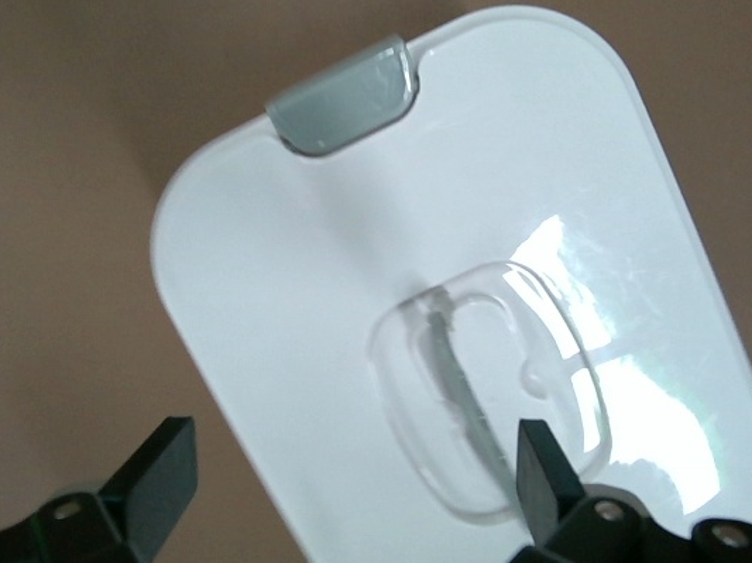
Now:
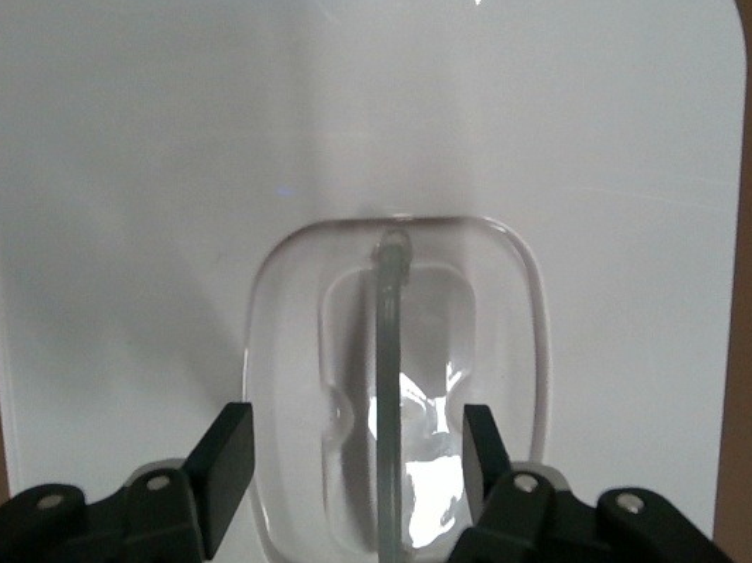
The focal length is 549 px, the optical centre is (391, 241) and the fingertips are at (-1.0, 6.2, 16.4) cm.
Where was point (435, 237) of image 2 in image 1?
[464, 284]
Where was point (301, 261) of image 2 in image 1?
[390, 334]
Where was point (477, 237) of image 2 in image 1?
[490, 272]
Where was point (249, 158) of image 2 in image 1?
[333, 290]
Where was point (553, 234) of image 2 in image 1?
[539, 249]
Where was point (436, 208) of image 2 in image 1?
[455, 268]
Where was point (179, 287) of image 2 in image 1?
[329, 379]
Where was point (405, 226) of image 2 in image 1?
[443, 287]
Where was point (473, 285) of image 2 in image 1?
[502, 302]
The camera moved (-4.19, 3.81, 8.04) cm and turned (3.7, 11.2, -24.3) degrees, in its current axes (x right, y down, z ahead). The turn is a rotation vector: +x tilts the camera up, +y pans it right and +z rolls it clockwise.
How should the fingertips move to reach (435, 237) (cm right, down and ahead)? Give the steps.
Same point in image 1: (464, 284)
Lens distortion: small
Corrected for the turn = (464, 284) rotated by (-3.7, -11.2, 24.3) degrees = (328, 323)
Disparity in x = 328 - 435 = -107 px
Pixels from centre = 328 - 391 = -63 px
Depth = (focal length * move right - pixels from centre * move ahead) / disparity = (549 * (-4.19) - (-63) * 8.04) / (-107) = (-2300.31 - (-506.52)) / (-107) = -1793.79 / (-107) = 16.8 cm
Right of the camera = (x - centre x) * depth / focal length = (435 - 391) * 16.8 / 549 = 1.3 cm
Down from the camera = (y - centre y) * depth / focal length = (237 - 241) * 16.8 / 549 = -0.1 cm
Offset = (right, down, depth) - fingertips = (1.3, -0.1, 16.8) - (-1.0, 6.2, 16.4) = (2.3, -6.3, 0.4) cm
If I closed now, would that point be between the fingertips? no
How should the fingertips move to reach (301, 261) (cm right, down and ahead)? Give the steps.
Same point in image 1: (390, 334)
Lens distortion: small
Corrected for the turn = (390, 334) rotated by (-3.7, -11.2, 24.3) degrees = (236, 341)
Disparity in y = 341 - 261 = 80 px
Pixels from centre = 341 - 241 = 100 px
Depth = (focal length * move down - pixels from centre * move ahead) / disparity = (549 * 3.81 - 100 * 8.04) / 80 = (2091.69 - 804) / 80 = 1287.69 / 80 = 16.1 cm
Right of the camera = (x - centre x) * depth / focal length = (301 - 391) * 16.1 / 549 = -2.6 cm
Down from the camera = (y - centre y) * depth / focal length = (261 - 241) * 16.1 / 549 = 0.6 cm
Offset = (right, down, depth) - fingertips = (-2.6, 0.6, 16.1) - (-1.0, 6.2, 16.4) = (-1.6, -5.6, -0.3) cm
If I closed now, would that point be between the fingertips? no
